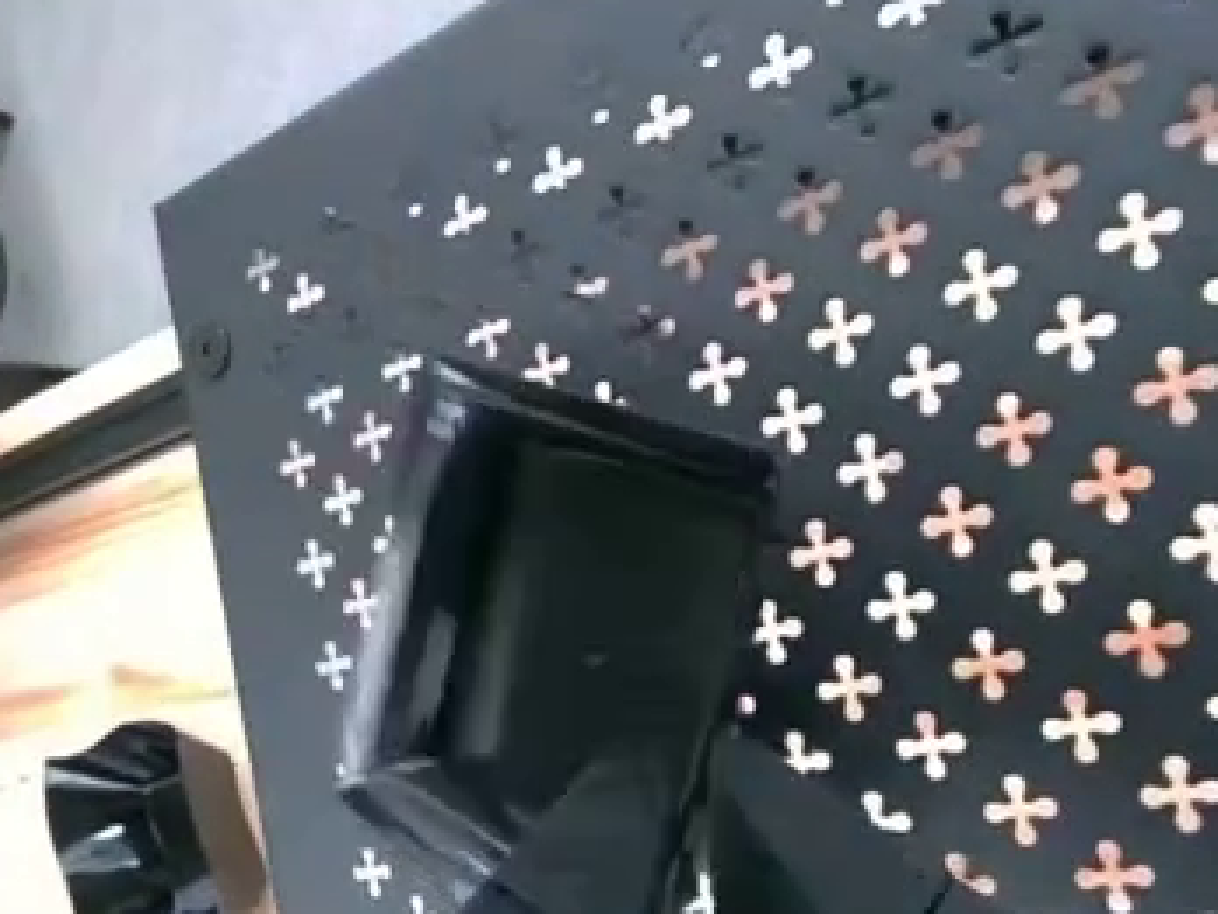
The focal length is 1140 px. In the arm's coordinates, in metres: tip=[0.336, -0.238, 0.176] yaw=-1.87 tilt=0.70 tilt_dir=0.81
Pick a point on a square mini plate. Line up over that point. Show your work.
Square mini plate: pixel (519, 604)
Going straight down, the gripper lands at: (833, 733)
Error right in the image ≈ -0.028 m
Error up in the image ≈ 0.015 m
Image right, in the arm's axes = (cos(yaw), sin(yaw)) = (cos(-1.87), sin(-1.87)) = (-0.295, -0.956)
Image up, in the arm's axes = (-sin(yaw), cos(yaw)) = (0.956, -0.295)
Move = error right × image right + error up × image up = -0.028 × (-0.295, -0.956) + 0.015 × (0.956, -0.295) = (0.023, 0.022) m
New position = tip + move = (0.336, -0.238) + (0.023, 0.022) = (0.359, -0.216) m
Distance to move = √(0.023² + 0.022²) = 0.032 m
Lined up before the move (within 0.02 m)? 0.032 ≥ 0.02, so no
